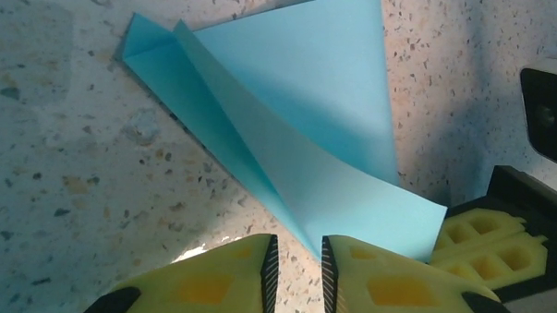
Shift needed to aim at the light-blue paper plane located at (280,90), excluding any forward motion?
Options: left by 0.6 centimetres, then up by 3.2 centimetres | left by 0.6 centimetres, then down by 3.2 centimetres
left by 0.6 centimetres, then up by 3.2 centimetres
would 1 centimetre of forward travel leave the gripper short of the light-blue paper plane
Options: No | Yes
Yes
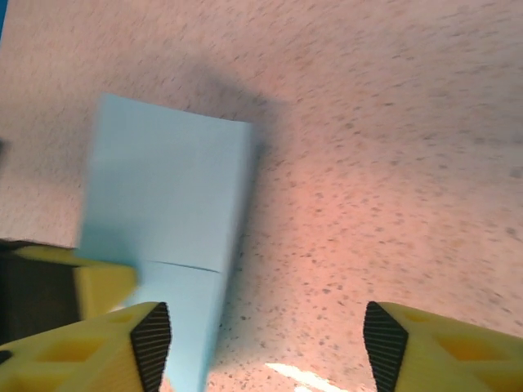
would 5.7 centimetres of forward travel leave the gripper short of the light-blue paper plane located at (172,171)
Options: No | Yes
Yes
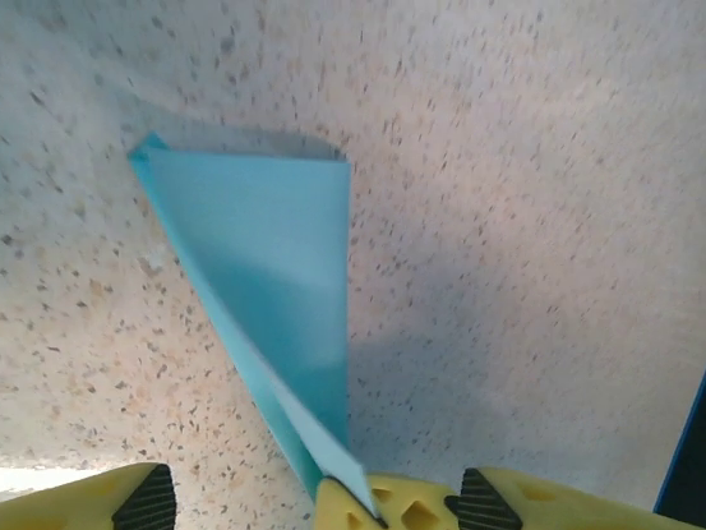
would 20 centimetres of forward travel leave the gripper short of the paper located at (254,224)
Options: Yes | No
No
